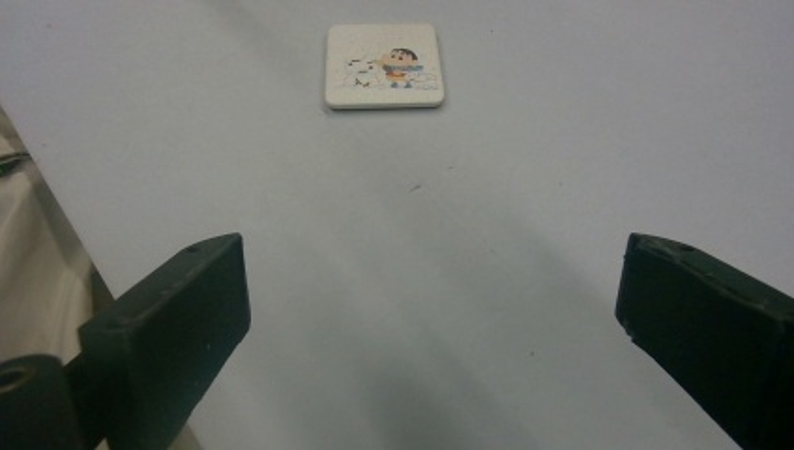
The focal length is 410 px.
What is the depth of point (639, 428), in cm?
13.7
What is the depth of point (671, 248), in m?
0.083
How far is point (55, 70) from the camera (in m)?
0.206
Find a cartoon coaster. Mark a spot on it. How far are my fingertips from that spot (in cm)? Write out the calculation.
Where the fingertips would meet: at (428, 248), depth ~ 11.2 cm
Cartoon coaster: at (381, 59), depth ~ 20.6 cm
Forward = object depth - fingertip depth = 20.6 - 11.2 = 9.4 cm
Right of the fingertips ~ -1.7 cm
Down from the fingertips ~ -9.0 cm
Total distance = sqrt(forward**2 + right**2 + down**2) = sqrt(9.4**2 + (-1.7)**2 + (-9.0)**2) = 13.1 cm
